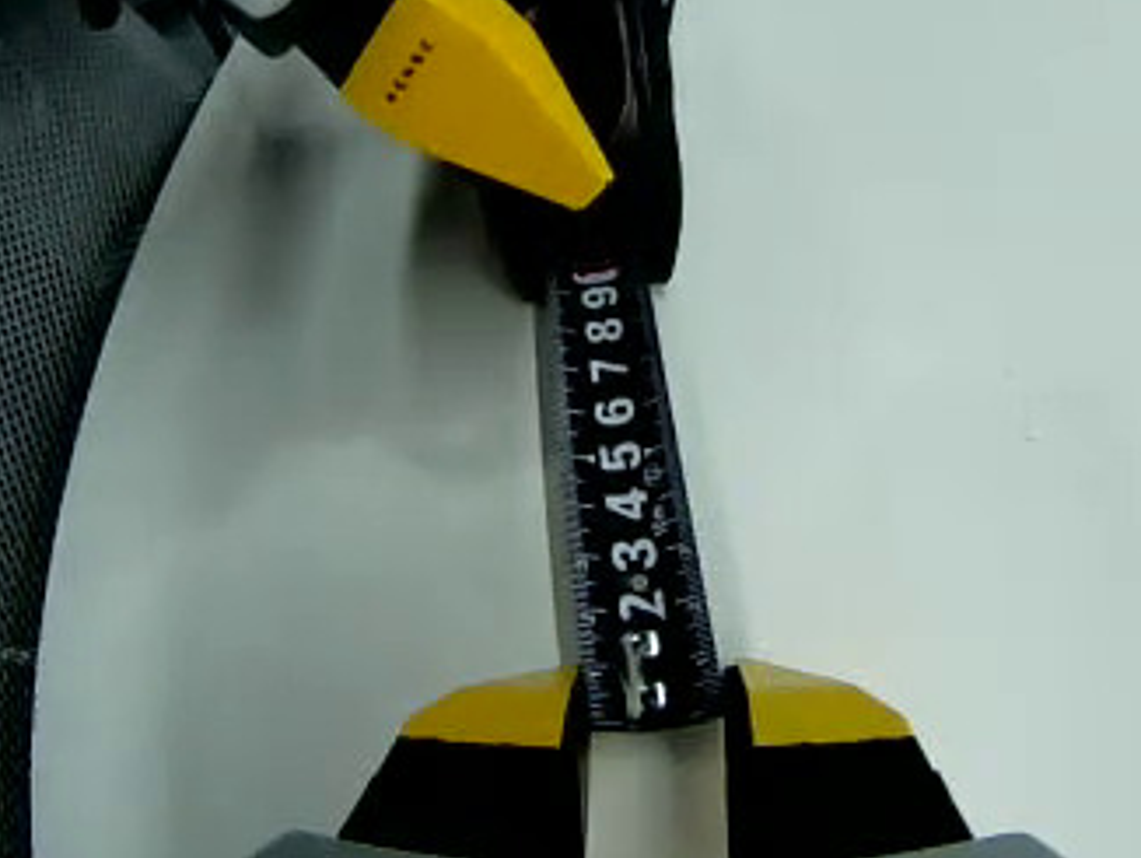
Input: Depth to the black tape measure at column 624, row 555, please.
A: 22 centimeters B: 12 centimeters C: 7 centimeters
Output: B: 12 centimeters
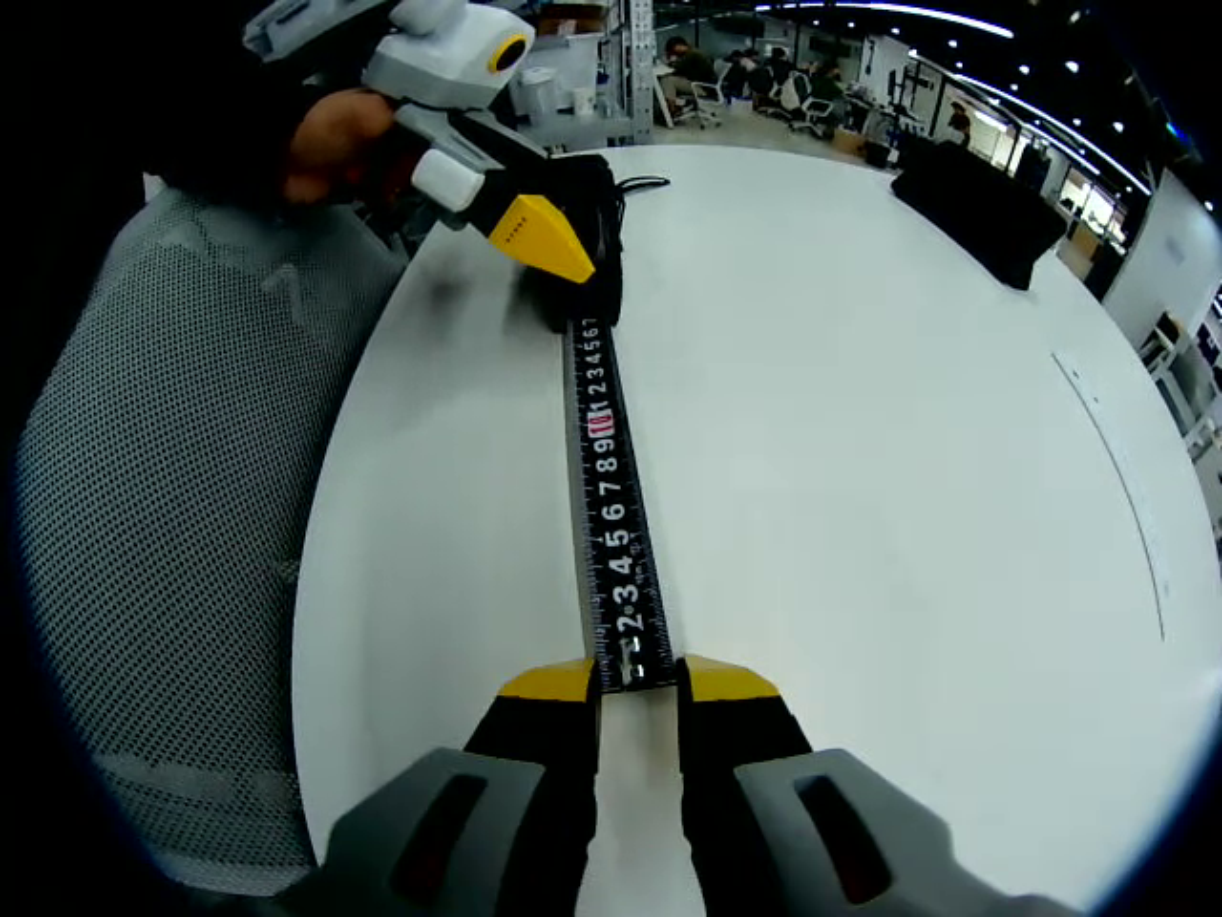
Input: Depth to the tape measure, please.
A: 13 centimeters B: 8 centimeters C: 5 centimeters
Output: A: 13 centimeters
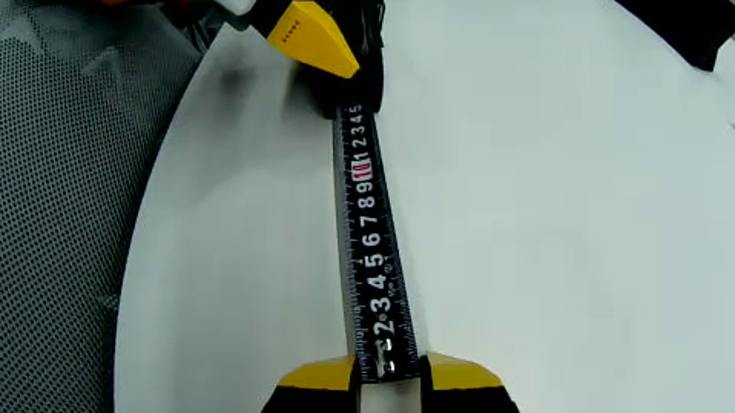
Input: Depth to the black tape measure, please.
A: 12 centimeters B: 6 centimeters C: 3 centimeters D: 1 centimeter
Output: A: 12 centimeters
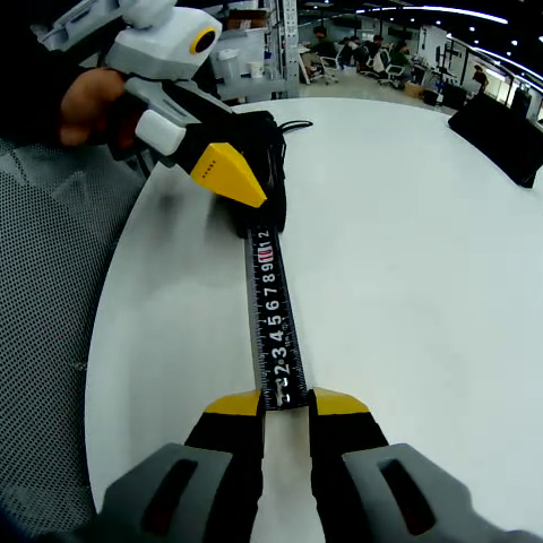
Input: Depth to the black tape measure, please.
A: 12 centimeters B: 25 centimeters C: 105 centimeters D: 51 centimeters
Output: A: 12 centimeters
